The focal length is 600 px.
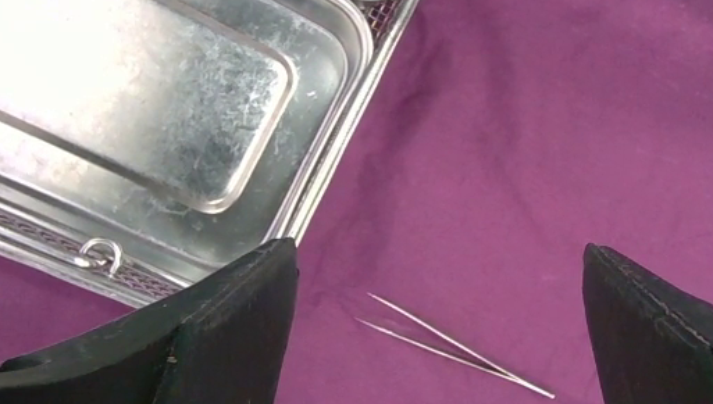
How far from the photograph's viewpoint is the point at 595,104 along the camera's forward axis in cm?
35.9

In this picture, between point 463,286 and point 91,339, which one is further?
point 463,286

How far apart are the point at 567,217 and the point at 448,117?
0.320ft

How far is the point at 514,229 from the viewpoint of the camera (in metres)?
0.356

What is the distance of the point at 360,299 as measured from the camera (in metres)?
0.349

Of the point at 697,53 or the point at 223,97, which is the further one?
the point at 697,53

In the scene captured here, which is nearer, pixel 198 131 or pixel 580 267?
pixel 198 131

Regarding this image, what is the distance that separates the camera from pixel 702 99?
36.6 cm

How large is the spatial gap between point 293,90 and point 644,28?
226 mm

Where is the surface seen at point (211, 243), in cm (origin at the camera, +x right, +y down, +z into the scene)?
(-7.6, 2.2, 33.8)

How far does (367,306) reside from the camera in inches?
13.76

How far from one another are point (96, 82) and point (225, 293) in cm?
25.8

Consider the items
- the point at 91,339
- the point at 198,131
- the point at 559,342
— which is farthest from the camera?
the point at 559,342

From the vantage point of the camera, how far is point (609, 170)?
1.186 feet

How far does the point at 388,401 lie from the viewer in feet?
1.155

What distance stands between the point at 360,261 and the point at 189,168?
105 mm

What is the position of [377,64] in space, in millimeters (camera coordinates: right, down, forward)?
(10, -65, 285)

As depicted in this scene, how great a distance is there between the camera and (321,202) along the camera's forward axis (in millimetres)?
346

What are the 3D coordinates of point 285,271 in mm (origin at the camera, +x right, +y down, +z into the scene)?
(-16, 16, 144)

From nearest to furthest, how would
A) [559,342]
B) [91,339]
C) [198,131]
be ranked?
1. [91,339]
2. [198,131]
3. [559,342]

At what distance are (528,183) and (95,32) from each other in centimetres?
25.2

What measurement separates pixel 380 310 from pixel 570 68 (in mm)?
188

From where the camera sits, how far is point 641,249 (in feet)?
1.196
